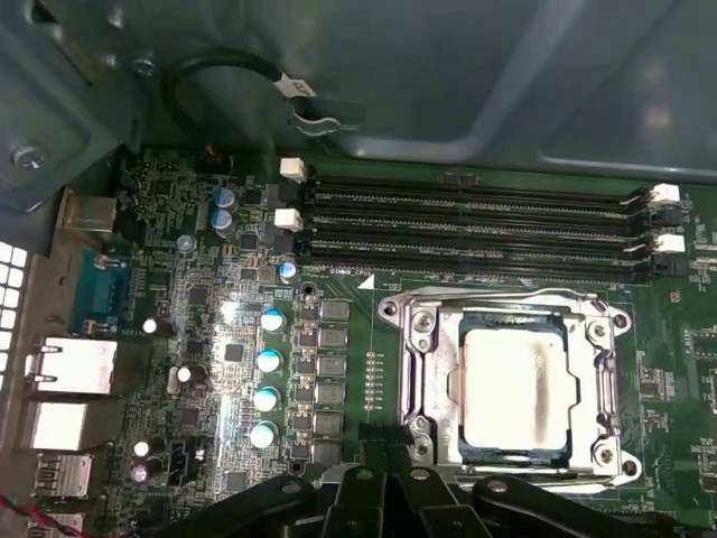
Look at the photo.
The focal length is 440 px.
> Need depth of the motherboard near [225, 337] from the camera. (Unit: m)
0.17 m
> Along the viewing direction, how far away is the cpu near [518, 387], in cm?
17 cm
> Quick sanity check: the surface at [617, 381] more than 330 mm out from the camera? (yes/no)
no
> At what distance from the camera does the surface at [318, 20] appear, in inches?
5 in
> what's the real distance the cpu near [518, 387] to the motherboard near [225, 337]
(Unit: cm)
11 cm
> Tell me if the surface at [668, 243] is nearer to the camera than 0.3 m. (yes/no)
yes
